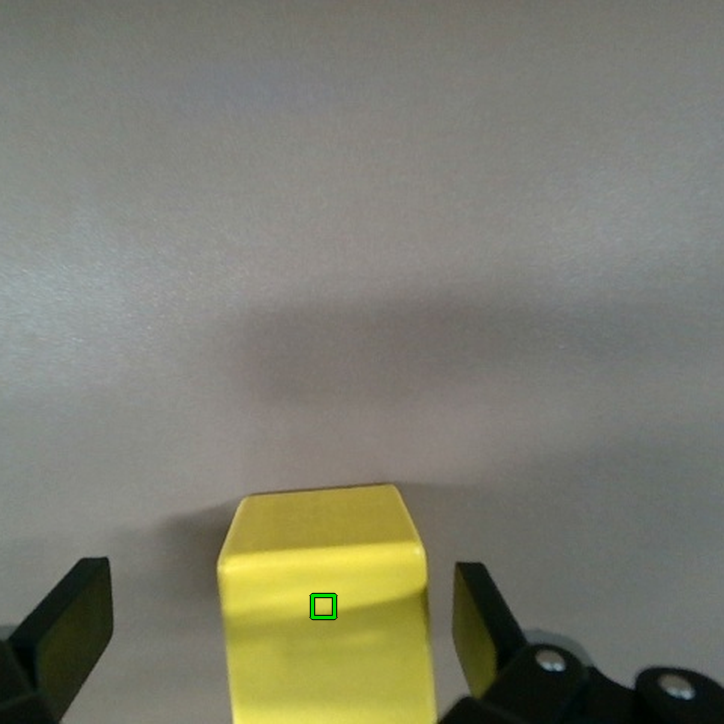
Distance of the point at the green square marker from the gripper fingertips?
31 millimetres

